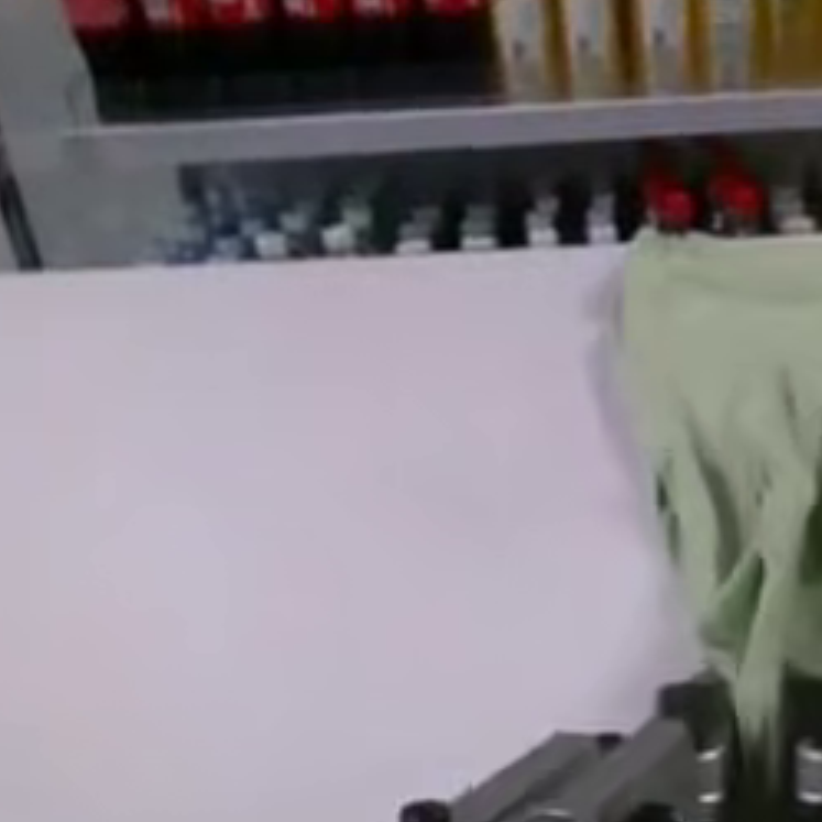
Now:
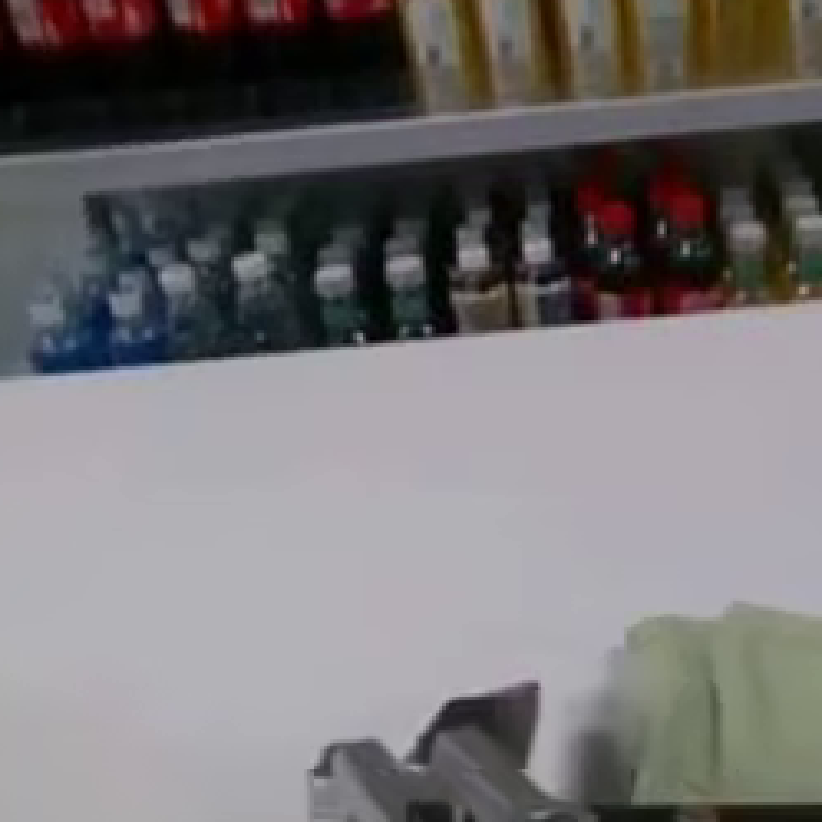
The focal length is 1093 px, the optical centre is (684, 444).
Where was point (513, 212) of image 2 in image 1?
[579, 202]
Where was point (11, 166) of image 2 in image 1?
[130, 134]
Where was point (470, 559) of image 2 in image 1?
[600, 394]
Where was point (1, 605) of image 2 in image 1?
[237, 411]
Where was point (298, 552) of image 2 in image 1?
[464, 386]
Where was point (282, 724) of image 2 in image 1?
[468, 486]
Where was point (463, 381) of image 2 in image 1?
[583, 280]
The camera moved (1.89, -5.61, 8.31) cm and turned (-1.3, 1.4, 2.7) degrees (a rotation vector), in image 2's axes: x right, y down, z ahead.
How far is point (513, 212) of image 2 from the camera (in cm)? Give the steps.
In image 1: (579, 202)
Lens distortion: small
Without the rotation = (579, 202) rotated by (1.3, -1.4, -2.7) degrees = (539, 181)
Disparity in y = 181 - 212 = -31 px
Pixels from centre = 181 - 444 = -263 px
Depth = (focal length × move down - pixels from centre × move ahead) / disparity = (1093 × (-5.61) - (-263) × 8.31) / (-31) = (-6131.73 - (-2185.53)) / (-31) = -3946.2 / (-31) = 127.3 cm
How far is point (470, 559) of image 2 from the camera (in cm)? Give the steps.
In image 1: (600, 394)
Lens distortion: small
Without the rotation = (600, 394) rotated by (1.3, -1.4, -2.7) degrees = (570, 374)
Disparity in y = 374 - 559 = -185 px
Pixels from centre = 374 - 444 = -70 px
Depth = (focal length × move down - pixels from centre × move ahead) / disparity = (1093 × (-5.61) - (-70) × 8.31) / (-185) = (-6131.73 - (-581.7)) / (-185) = -5550.03 / (-185) = 30.0 cm
